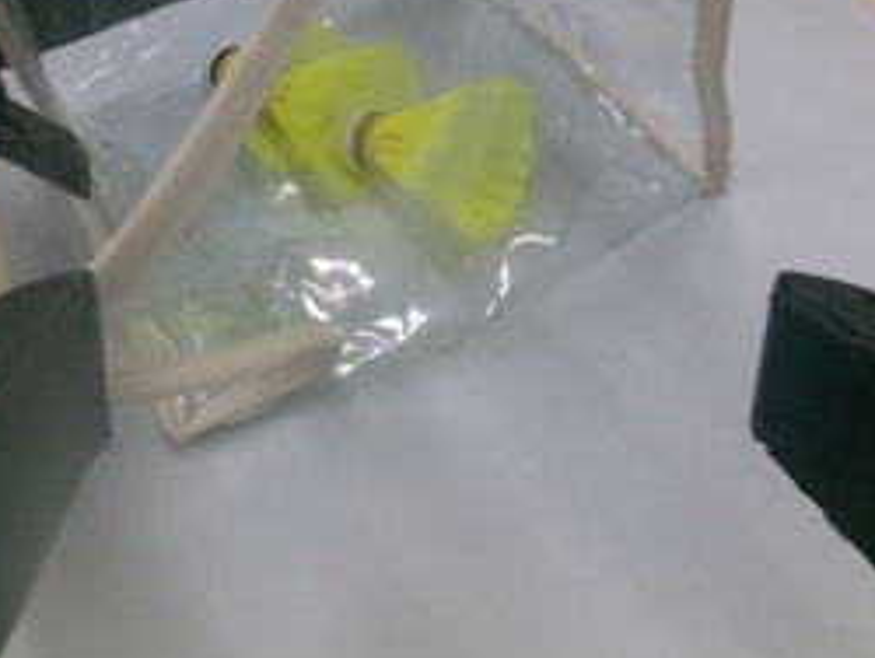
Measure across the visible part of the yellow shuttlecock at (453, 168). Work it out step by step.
Physical size: about 6.0 cm
Edges: (432, 99), (476, 240)
Apparent size = sqrt((476 - 432)^2 + (240 - 99)^2) = 148 px
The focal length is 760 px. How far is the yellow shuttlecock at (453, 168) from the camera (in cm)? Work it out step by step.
Depth = focal length * physical size / apparent size = 760 * 6.0 / 148 = 30.8 cm
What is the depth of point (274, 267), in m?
0.319
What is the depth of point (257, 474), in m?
0.266
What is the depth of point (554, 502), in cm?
24.9
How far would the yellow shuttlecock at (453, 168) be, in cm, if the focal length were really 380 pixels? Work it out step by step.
Depth = focal length * physical size / apparent size = 380 * 6.0 / 148 = 15.4 cm
